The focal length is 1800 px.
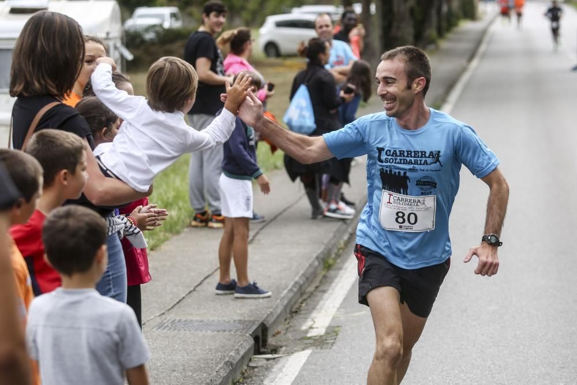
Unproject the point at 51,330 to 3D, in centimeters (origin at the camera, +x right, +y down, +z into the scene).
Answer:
(-77, 45, 586)

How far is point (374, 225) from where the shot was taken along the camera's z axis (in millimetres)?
9336

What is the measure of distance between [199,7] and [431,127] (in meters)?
65.9

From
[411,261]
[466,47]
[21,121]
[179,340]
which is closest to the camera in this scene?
[21,121]

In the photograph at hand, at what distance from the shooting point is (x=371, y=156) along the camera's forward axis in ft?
30.6

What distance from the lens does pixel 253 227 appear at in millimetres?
19391

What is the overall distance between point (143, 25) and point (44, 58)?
65.2 m

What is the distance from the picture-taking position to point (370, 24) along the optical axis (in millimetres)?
49094

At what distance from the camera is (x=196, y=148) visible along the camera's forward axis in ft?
28.5

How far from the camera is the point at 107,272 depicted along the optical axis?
7.97 meters

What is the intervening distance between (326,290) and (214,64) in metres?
3.86

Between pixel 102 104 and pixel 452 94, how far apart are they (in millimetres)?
36758

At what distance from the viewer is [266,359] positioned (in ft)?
39.5

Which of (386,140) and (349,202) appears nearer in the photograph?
(386,140)

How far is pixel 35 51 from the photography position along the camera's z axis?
7.59 metres

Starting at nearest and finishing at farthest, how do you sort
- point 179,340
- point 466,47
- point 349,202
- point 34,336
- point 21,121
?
point 34,336
point 21,121
point 179,340
point 349,202
point 466,47

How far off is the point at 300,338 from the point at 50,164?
21.2 ft

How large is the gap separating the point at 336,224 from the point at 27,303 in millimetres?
13285

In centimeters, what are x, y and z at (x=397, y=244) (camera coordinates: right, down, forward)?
(55, 26, 910)

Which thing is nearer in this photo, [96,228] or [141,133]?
[96,228]

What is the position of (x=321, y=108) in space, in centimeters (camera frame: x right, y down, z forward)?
(35, -90, 1922)

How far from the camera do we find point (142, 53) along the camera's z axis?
223ft

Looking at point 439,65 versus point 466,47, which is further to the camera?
point 466,47
